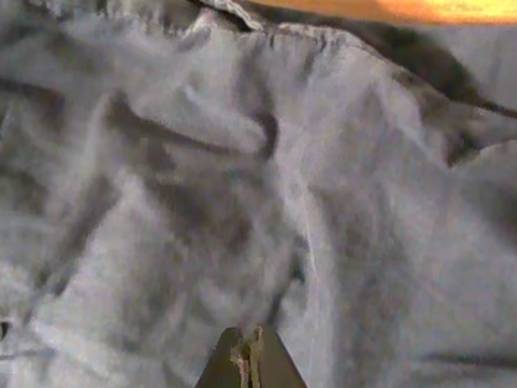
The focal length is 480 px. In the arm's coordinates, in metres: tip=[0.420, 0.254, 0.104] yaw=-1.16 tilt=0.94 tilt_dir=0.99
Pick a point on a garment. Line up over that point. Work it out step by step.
Garment: pixel (113, 163)
Where the gripper would land: (418, 355)
Gap right in the picture ~ -0.116 m
Gap up in the picture ~ 0.085 m
Picture right, in the arm's axes = (cos(yaw), sin(yaw)) = (cos(-1.16), sin(-1.16)) = (0.399, -0.917)
Picture up, in the arm's axes = (-sin(yaw), cos(yaw)) = (0.917, 0.399)
Move = gap right * picture right + gap up * picture up = -0.116 * (0.399, -0.917) + 0.085 * (0.917, 0.399) = (0.032, 0.140) m
Target = tip + move = (0.420, 0.254) + (0.032, 0.140) = (0.452, 0.394) m
Distance to move = sqrt(0.032**2 + 0.140**2) = 0.144 m
Lined up before moving (within 0.02 m)? 0.144 >= 0.02, so no
